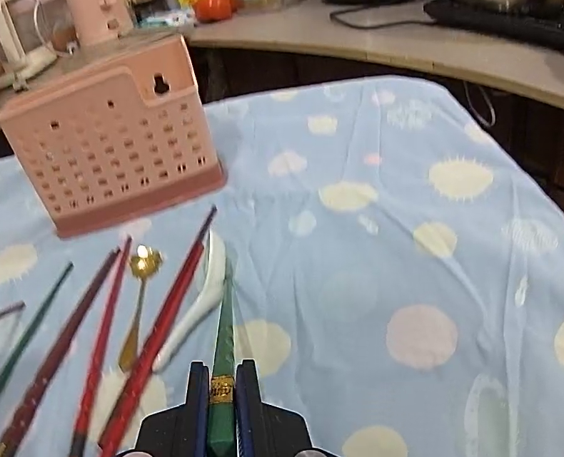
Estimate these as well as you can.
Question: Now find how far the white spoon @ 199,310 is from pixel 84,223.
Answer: 184 millimetres

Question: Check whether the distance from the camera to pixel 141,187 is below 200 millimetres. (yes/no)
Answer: no

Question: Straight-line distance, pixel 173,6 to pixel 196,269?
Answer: 1033 millimetres

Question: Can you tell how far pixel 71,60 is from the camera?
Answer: 898 millimetres

